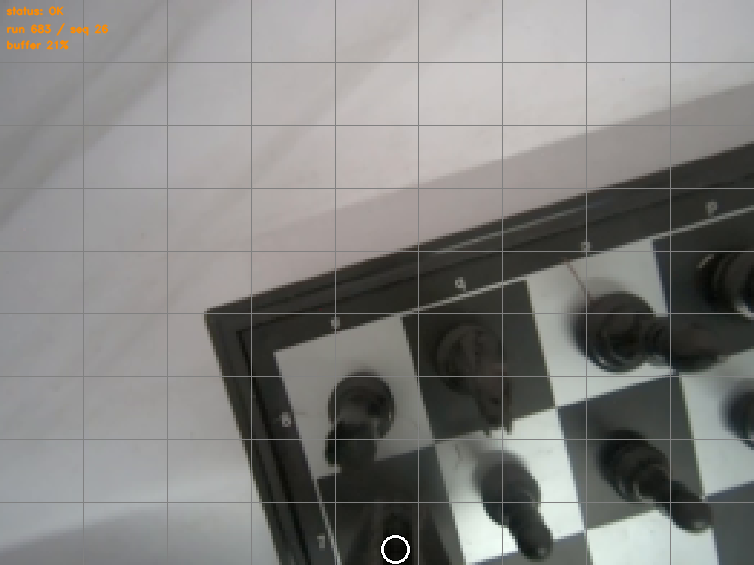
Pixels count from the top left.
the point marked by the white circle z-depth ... 87 mm
